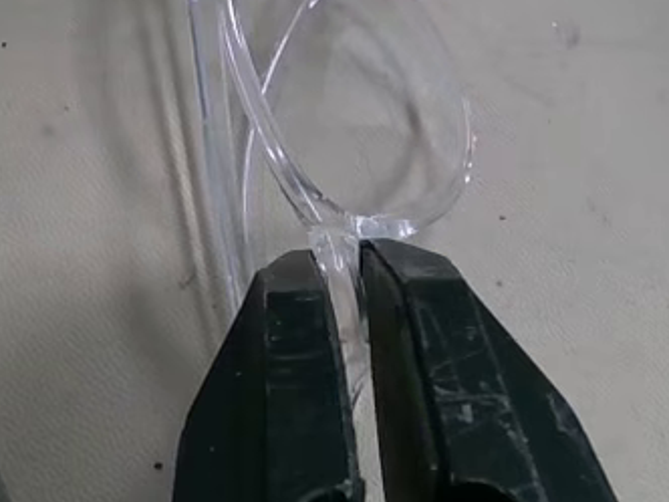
A string stretched from pixel column 561, row 156 to pixel column 329, row 367 would measure one hundred millimetres.
Out of pixel column 561, row 156 and pixel column 138, row 73, closest to the camera is pixel column 138, row 73.
Checking pixel column 329, row 367 against pixel column 621, row 97, the one with less depth is pixel column 329, row 367.
Pixel column 353, row 101 has a depth from the camera of one hundred forty-four millimetres.
Pixel column 563, row 359 is at a depth of one hundred forty-five millimetres.
Between pixel column 138, row 73 and pixel column 69, row 83, the distance is twelve millimetres.
Pixel column 69, row 83 has a depth from the camera of one hundred thirty-one millimetres.
Pixel column 353, row 101 lies at a distance from pixel column 563, row 359 of about fifty-nine millimetres.
